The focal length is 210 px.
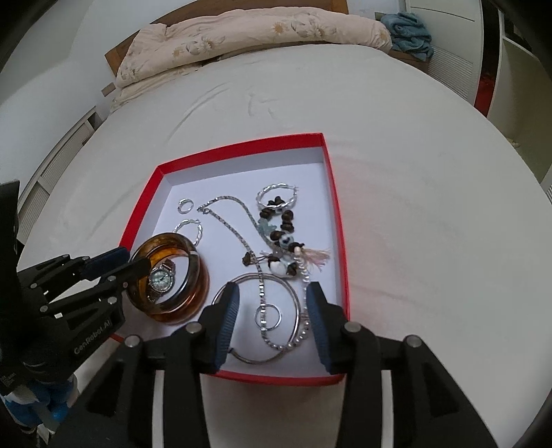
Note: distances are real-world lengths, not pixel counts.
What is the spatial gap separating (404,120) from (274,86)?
0.977ft

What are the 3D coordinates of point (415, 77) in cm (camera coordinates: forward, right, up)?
(37.8, 41.0, 44.8)

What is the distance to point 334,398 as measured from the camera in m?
0.10

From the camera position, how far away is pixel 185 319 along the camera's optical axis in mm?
153

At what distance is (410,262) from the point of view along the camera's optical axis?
0.14 meters

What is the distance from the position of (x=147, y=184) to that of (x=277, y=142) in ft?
0.52

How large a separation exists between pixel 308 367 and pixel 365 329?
2.68 inches

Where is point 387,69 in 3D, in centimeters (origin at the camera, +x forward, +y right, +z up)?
(41.5, 33.6, 47.8)

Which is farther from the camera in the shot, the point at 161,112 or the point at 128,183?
the point at 161,112

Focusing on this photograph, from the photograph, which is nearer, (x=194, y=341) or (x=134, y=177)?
(x=194, y=341)

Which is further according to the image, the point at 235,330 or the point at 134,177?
the point at 134,177

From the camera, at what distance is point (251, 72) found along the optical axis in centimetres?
52.7

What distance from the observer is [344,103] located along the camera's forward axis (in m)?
0.30

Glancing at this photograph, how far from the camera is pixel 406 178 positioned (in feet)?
0.62

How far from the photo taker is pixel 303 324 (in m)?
0.14

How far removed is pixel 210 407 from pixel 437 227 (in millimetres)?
244

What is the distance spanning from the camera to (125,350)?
5.7 cm

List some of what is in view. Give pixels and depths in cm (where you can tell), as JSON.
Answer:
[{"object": "thin silver bangle", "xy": [295, 298]}, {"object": "amber bangle", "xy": [193, 303]}, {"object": "bead chain", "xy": [304, 331]}, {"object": "watch", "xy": [160, 279], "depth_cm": 17.3}]
